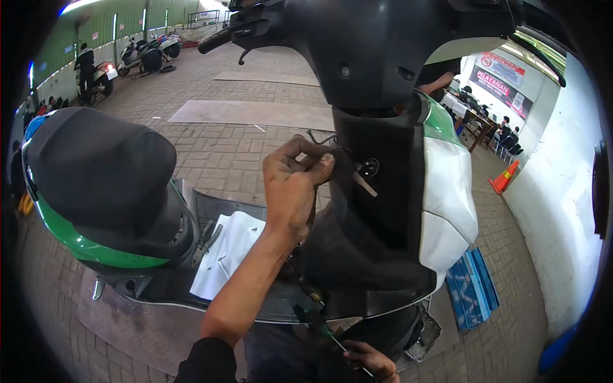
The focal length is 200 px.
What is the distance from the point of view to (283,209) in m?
0.209

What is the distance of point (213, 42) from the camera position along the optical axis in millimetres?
283

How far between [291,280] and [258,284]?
1.185ft

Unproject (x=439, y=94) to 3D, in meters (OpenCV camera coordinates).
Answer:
(1.081, -0.783, 1.211)

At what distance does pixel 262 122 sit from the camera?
1.934 m

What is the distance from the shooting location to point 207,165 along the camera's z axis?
137.4 centimetres

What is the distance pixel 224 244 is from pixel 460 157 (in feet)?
2.032

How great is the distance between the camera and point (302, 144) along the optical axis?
23.6cm

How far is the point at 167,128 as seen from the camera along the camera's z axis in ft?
5.239

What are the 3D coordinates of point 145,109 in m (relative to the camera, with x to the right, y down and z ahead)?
(-2.146, -1.060, 1.771)

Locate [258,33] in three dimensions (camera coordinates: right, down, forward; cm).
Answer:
(-7.8, -24.8, 23.2)

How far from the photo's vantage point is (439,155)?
0.135m

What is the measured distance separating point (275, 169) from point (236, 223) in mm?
445

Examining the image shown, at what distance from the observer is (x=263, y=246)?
0.729ft

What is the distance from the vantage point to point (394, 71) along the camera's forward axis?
0.590 feet

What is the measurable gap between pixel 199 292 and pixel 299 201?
0.461 meters
